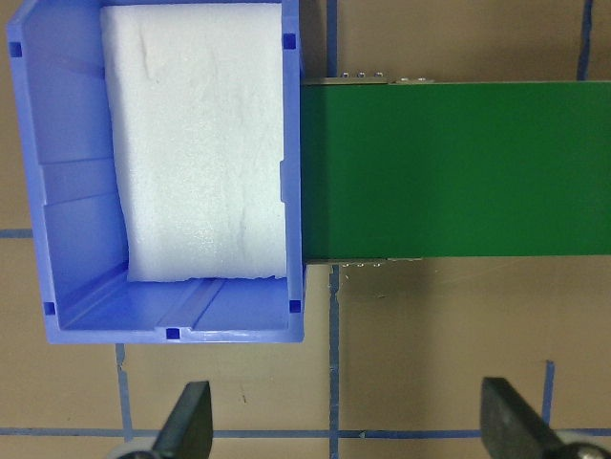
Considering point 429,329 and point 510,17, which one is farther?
point 429,329

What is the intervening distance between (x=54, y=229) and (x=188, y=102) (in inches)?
6.33

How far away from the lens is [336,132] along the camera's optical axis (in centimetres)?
37.6

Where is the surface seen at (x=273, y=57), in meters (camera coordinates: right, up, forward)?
(-0.031, 0.157, 0.401)

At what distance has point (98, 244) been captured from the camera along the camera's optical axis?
40.1 centimetres

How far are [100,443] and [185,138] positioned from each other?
1.242 ft

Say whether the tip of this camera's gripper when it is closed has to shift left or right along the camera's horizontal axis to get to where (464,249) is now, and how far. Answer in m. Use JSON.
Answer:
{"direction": "right", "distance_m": 0.127}

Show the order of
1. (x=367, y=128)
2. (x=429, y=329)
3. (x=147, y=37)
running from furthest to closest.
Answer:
(x=429, y=329)
(x=147, y=37)
(x=367, y=128)

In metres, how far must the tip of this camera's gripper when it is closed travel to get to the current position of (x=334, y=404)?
0.374

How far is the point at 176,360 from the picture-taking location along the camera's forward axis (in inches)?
19.70

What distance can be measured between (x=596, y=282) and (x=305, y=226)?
0.326 meters

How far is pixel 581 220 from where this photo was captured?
0.389 m

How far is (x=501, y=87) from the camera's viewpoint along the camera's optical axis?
368 millimetres

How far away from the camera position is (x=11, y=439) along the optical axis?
1.724 ft

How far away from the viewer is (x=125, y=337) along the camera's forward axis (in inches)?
13.58

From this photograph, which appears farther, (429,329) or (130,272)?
(429,329)

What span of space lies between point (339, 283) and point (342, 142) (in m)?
0.166

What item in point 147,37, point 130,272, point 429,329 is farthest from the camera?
point 429,329

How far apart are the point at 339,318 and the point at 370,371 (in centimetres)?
7.2

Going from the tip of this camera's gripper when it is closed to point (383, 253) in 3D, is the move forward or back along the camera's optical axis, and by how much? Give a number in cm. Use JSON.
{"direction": "forward", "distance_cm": 23.6}

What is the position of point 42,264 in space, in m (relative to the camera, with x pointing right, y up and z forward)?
(-0.202, -0.025, 0.337)

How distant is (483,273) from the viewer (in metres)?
0.473

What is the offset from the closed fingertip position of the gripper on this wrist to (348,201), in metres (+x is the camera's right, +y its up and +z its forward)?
(0.023, 0.084, 0.227)

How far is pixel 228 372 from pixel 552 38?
48.1cm

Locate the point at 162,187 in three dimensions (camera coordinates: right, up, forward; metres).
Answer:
(-0.139, 0.042, 0.425)

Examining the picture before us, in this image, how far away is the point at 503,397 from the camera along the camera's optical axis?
12.9cm

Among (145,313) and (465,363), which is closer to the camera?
(145,313)
